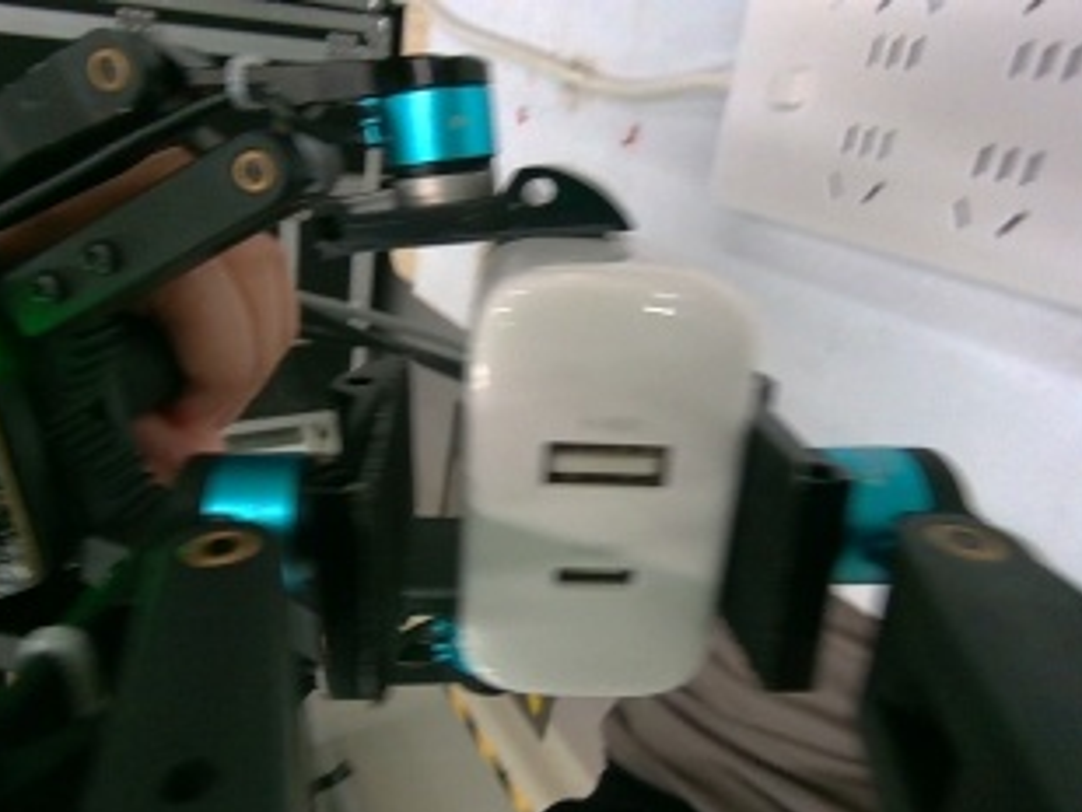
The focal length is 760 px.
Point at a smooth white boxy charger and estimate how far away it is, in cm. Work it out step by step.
Pixel: (611, 397)
Edges: (463, 463), (736, 473)
Size in pixels = sqrt((736 - 463)**2 + (473 - 463)**2) = 273 px
Physical size ~ 3.3 cm
Depth = focal length * physical size / size in pixels = 760 * 3.3 / 273 = 9.2 cm
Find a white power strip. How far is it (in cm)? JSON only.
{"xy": [975, 134], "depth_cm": 20.6}
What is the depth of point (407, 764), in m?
2.534
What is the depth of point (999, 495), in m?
0.239
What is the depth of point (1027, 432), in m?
0.230
